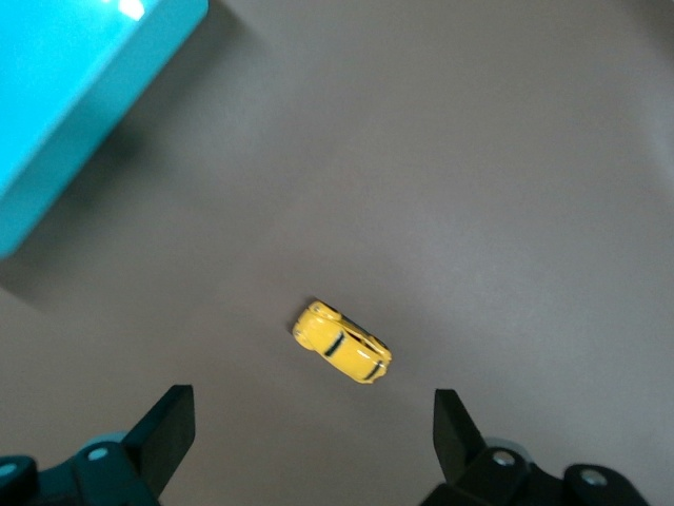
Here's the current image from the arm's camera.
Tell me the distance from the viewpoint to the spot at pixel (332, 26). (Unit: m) Approximately 0.367 metres
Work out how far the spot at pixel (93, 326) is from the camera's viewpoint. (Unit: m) Approximately 0.397 metres
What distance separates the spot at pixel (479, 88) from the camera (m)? Approximately 0.394 metres
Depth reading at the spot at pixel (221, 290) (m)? Approximately 0.405 metres
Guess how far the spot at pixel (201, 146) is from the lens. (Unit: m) Approximately 0.375 metres
